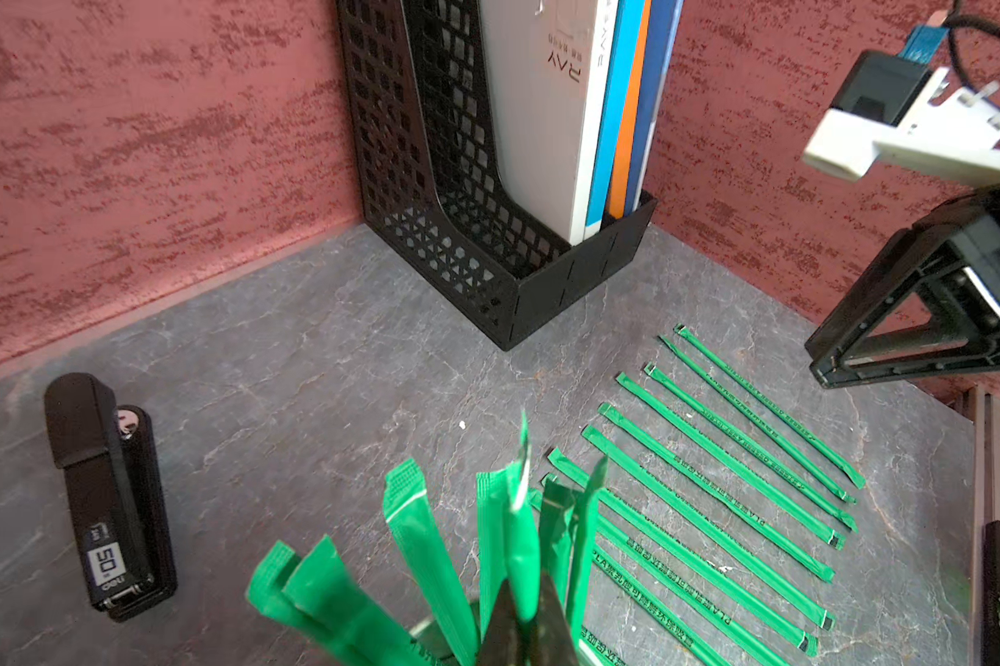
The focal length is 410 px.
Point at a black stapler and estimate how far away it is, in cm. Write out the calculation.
Position in the image: (110, 494)
Opposite edges: (85, 372), (145, 610)
Apparent size = sqrt((145 - 85)^2 + (610 - 372)^2) = 245 px
Real size: about 15.1 cm
Distance from the camera = focal length * real size / apparent size = 410 * 15.1 / 245 = 25.3 cm
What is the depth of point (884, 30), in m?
0.440
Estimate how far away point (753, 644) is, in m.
0.308
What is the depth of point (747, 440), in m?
0.420
